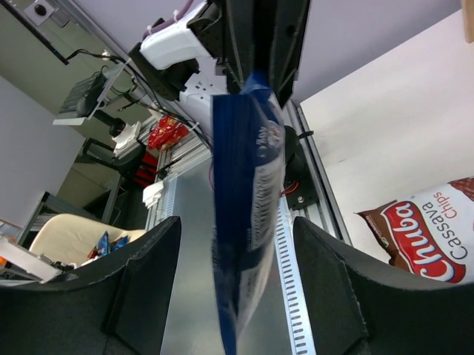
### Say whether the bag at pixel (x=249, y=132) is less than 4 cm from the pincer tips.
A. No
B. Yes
A

